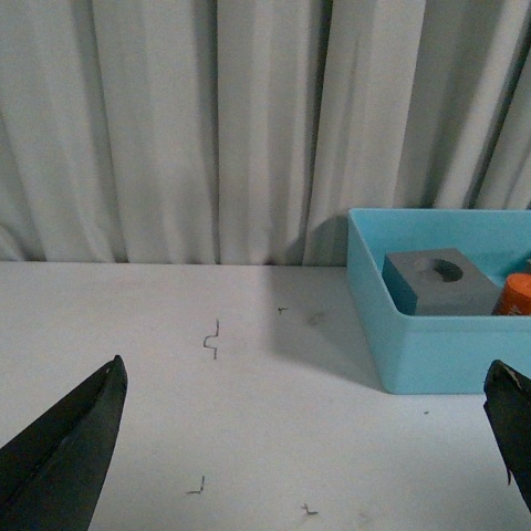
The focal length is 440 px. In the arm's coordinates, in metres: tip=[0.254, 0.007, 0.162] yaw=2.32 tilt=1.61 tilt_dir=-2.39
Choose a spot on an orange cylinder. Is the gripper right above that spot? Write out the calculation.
Orange cylinder: at (528, 295)
Where the gripper would land: below the image
Error right in the image ≈ 0.275 m
Error up in the image ≈ 0.306 m
Image right, in the arm's axes = (cos(yaw), sin(yaw)) = (cos(2.32), sin(2.32)) = (-0.681, 0.732)
Image up, in the arm's axes = (-sin(yaw), cos(yaw)) = (-0.732, -0.681)
Move = error right × image right + error up × image up = 0.275 × (-0.681, 0.732) + 0.306 × (-0.732, -0.681) = (-0.411, -0.007) m
Goal = tip + move = (0.254, 0.007) + (-0.411, -0.007) = (-0.157, 0.000) m
Length of the move = √((-0.411)² + (-0.007)²) = 0.411 m
Lined up (within 0.02 m)? 0.411 ≥ 0.02, so no
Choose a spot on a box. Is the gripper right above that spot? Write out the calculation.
Box: at (425, 354)
Where the gripper would land: below the image
Error right in the image ≈ 0.153 m
Error up in the image ≈ 0.243 m
Image right, in the arm's axes = (cos(yaw), sin(yaw)) = (cos(2.32), sin(2.32)) = (-0.681, 0.732)
Image up, in the arm's axes = (-sin(yaw), cos(yaw)) = (-0.732, -0.681)
Move = error right × image right + error up × image up = 0.153 × (-0.681, 0.732) + 0.243 × (-0.732, -0.681) = (-0.282, -0.053) m
Goal = tip + move = (0.254, 0.007) + (-0.282, -0.053) = (-0.028, -0.046) m
Length of the move = √((-0.282)² + (-0.053)²) = 0.287 m
Lined up (within 0.02 m)? 0.287 ≥ 0.02, so no
